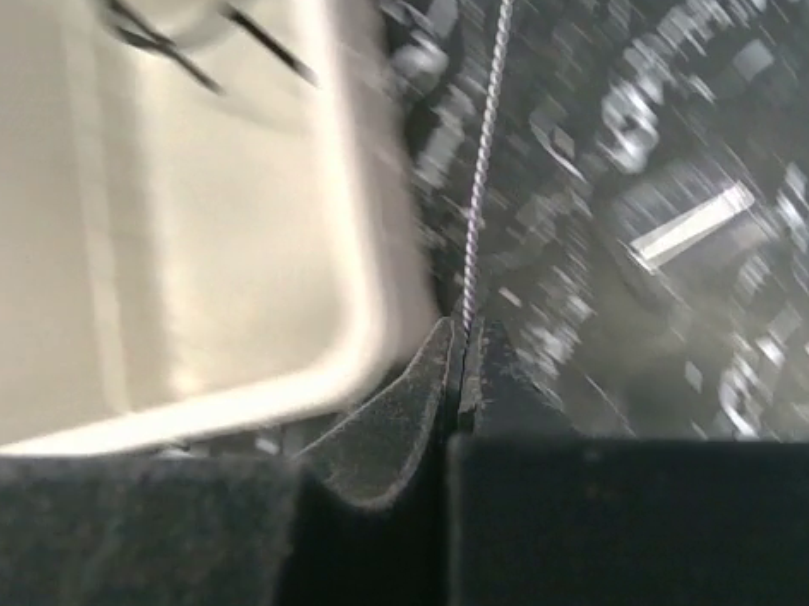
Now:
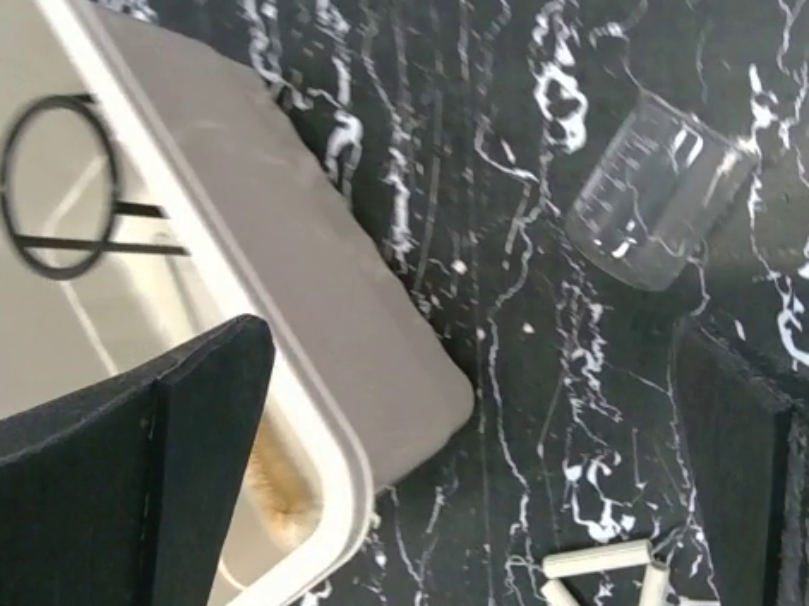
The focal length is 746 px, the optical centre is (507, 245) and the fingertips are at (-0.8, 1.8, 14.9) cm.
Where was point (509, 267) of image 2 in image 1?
[519, 238]
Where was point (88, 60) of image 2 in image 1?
out of view
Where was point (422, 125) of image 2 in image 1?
[498, 85]
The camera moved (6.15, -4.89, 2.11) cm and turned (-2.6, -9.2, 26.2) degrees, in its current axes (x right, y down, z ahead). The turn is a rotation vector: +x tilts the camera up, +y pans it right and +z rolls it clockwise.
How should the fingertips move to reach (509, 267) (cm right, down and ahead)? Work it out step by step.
Match in image 1: (519, 238)
Lens distortion: small
Without the rotation = (519, 238) rotated by (2.6, 9.2, -26.2) degrees = (624, 173)
Disparity in x = 624 - 509 = 115 px
Pixels from centre = 624 - 507 = 117 px
Depth = (focal length * move right - pixels from centre * move ahead) / disparity = (746 * 6.15 - 117 * 2.11) / 115 = (4587.9 - 246.87) / 115 = 4341.03 / 115 = 37.7 cm
Right of the camera = (x - centre x) * depth / focal length = (509 - 507) * 37.7 / 746 = 0.1 cm
Down from the camera = (y - centre y) * depth / focal length = (267 - 245) * 37.7 / 746 = 1.1 cm
From the fingertips = (right, down, depth) - fingertips = (0.1, 1.1, 37.7) - (-0.8, 1.8, 14.9) = (0.9, -0.7, 22.8) cm
Would the fingertips close on that exact spot? no
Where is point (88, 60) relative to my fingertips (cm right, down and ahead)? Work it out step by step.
Match in image 1: out of view, so can't triangulate
Depth by eye ≈ 28.7 cm
Right of the camera ≈ -16.3 cm
Down from the camera ≈ -7.2 cm
From the fingertips = (right, down, depth) - fingertips = (-16.3, -7.2, 28.7) - (-0.8, 1.8, 14.9) = (-15.5, -9.0, 13.8) cm
Would the fingertips close on that exact spot? no
